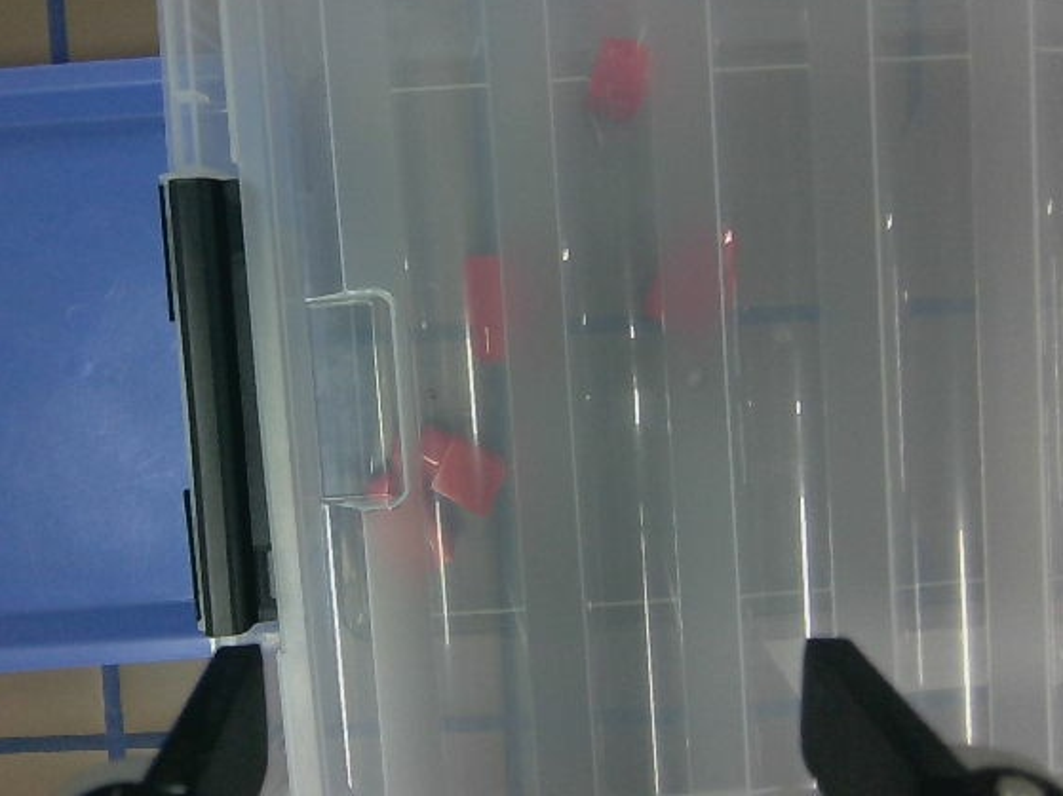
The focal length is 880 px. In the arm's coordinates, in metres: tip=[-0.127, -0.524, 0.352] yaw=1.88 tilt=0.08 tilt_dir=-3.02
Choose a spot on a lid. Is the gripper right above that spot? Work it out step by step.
Lid: pixel (18, 477)
Spot straight below the gripper: (477, 423)
Offset right in the image ≈ -0.265 m
Offset up in the image ≈ -0.025 m
Image right, in the arm's axes = (cos(yaw), sin(yaw)) = (cos(1.88), sin(1.88)) = (-0.304, 0.953)
Image up, in the arm's axes = (-sin(yaw), cos(yaw)) = (-0.953, -0.304)
Move = offset right × image right + offset up × image up = -0.265 × (-0.304, 0.953) + (-0.025) × (-0.953, -0.304) = (0.104, -0.245) m
Target = tip + move = (-0.127, -0.524) + (0.104, -0.245) = (-0.023, -0.769) m
Distance to move = √(0.104² + (-0.245)²) = 0.266 m
Lined up (within 0.02 m)? 0.266 ≥ 0.02, so no
